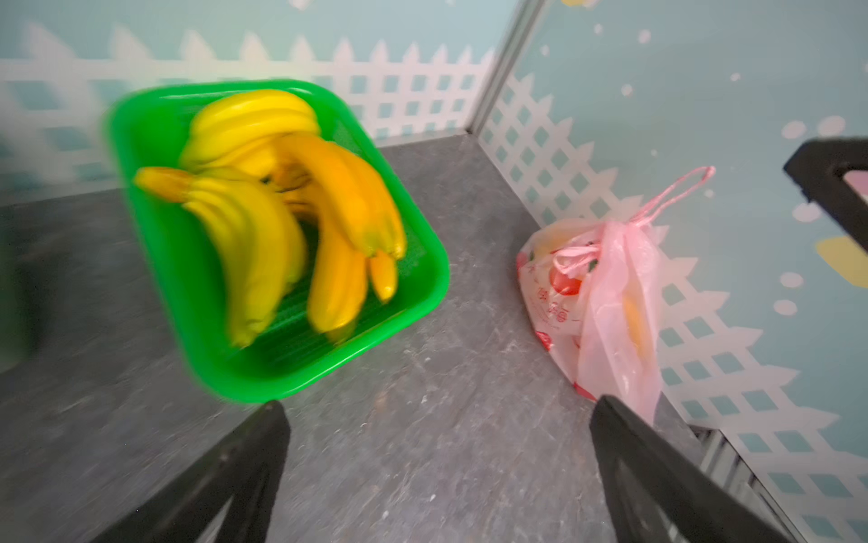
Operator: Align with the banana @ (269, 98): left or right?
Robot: Left.
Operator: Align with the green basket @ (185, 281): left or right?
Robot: Left.
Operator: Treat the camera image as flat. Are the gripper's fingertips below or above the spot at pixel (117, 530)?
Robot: Above.
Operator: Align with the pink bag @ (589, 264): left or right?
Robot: Right.
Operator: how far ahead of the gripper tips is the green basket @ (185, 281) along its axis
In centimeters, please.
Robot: 17.8 centimeters.
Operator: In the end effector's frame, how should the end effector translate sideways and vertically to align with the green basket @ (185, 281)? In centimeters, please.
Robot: 23.1 centimeters to the left / 5.1 centimeters down.
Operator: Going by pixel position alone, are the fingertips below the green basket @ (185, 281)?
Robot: Yes.
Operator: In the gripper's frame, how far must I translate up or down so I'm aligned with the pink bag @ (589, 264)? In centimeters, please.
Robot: 9.0 centimeters down.
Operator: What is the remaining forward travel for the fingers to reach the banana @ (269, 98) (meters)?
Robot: 0.359 meters.
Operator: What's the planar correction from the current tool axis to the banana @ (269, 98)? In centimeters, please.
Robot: 20.9 centimeters to the left / 8.9 centimeters up.
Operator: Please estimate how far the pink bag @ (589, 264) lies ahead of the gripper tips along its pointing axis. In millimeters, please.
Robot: 285 millimeters.
